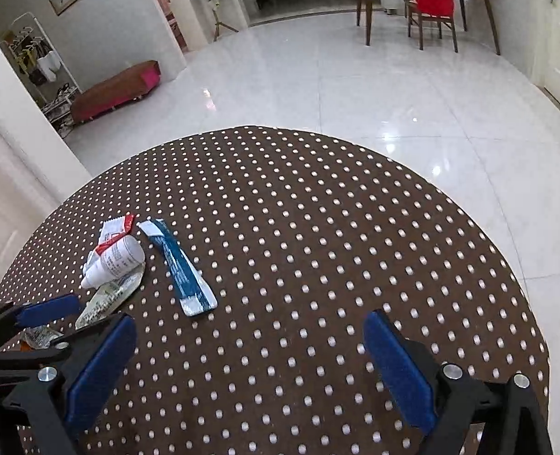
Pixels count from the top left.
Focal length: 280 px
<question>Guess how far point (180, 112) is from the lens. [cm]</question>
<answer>211.9 centimetres</answer>
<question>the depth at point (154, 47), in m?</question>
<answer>2.491 metres</answer>
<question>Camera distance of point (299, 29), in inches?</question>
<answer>116.7 inches</answer>
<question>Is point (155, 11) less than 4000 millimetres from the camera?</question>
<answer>yes</answer>
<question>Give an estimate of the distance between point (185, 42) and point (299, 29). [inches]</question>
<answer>65.3 inches</answer>
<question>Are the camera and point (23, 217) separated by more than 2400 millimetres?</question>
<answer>no</answer>
